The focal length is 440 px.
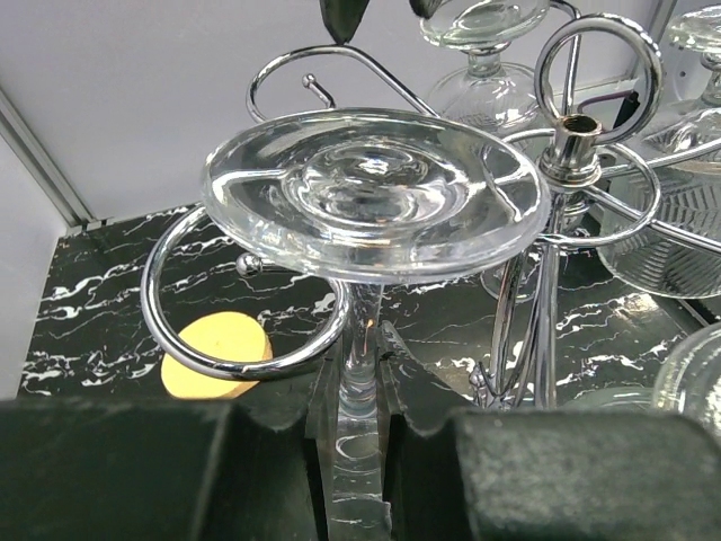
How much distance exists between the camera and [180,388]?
1.377 feet

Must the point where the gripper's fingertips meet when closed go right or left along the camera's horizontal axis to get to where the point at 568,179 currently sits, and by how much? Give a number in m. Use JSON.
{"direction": "right", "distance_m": 0.066}

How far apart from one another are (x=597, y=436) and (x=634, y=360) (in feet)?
1.62

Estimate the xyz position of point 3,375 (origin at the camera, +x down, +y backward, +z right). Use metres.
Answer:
(0.108, -0.463, -0.382)

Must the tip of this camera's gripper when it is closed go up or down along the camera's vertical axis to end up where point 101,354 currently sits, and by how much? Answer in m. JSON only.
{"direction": "down", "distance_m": 0.073}

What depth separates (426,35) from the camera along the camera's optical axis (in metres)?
0.20

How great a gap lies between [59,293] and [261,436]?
65.4 cm

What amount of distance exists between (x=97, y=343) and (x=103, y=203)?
29.3 centimetres

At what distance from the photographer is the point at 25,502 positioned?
0.03m

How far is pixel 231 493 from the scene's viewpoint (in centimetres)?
4.4

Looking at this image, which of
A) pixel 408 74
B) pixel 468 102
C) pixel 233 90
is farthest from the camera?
pixel 408 74

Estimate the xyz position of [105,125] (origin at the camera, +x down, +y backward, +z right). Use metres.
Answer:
(-0.214, -0.624, -0.369)

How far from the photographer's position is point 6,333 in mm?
485

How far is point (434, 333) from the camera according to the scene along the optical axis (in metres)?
0.49

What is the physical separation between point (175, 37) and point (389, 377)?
64.0 centimetres

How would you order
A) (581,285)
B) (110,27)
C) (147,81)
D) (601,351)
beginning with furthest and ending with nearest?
(147,81)
(110,27)
(581,285)
(601,351)

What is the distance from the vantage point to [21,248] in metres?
0.56

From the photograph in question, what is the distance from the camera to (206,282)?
564 mm

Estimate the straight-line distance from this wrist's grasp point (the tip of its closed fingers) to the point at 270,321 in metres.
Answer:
0.38

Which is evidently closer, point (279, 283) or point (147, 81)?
point (279, 283)

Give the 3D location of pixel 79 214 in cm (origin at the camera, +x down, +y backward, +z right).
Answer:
(-9.5, -69.1, -44.9)

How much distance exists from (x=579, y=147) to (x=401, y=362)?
85 mm

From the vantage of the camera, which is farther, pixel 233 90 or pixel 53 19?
pixel 233 90

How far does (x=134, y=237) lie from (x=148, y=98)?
0.20m

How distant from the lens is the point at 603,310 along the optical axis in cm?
48.9

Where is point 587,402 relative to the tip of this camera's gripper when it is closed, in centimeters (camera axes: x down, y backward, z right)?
(10.4, -27.1, 21.9)

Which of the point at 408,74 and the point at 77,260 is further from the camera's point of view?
the point at 408,74
